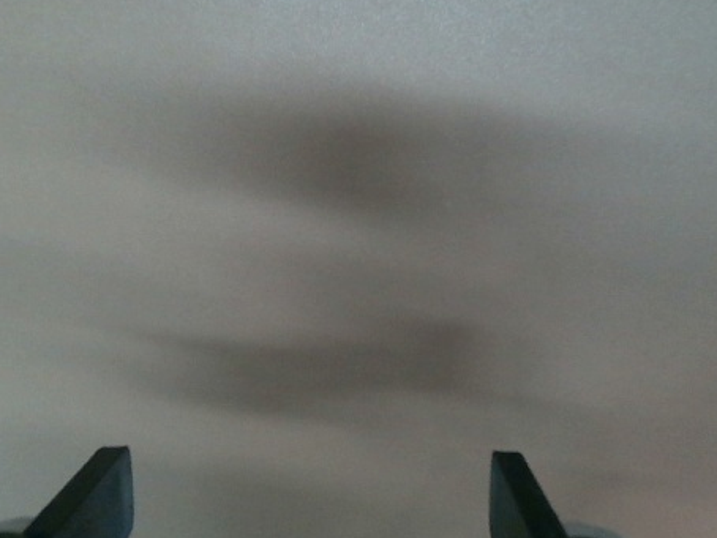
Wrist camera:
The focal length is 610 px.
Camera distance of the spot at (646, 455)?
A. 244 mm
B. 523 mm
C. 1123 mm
A. 244 mm
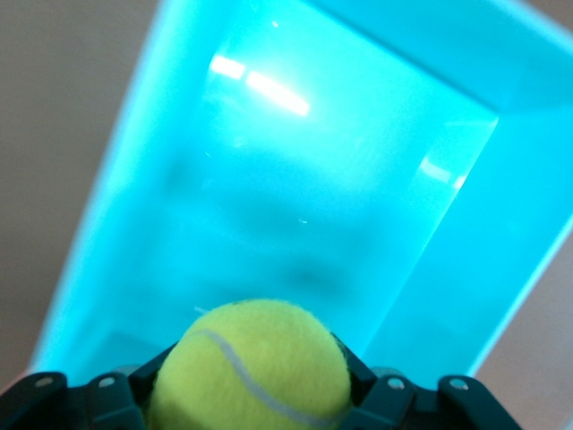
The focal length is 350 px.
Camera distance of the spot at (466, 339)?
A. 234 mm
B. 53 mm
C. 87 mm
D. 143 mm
A. 234 mm
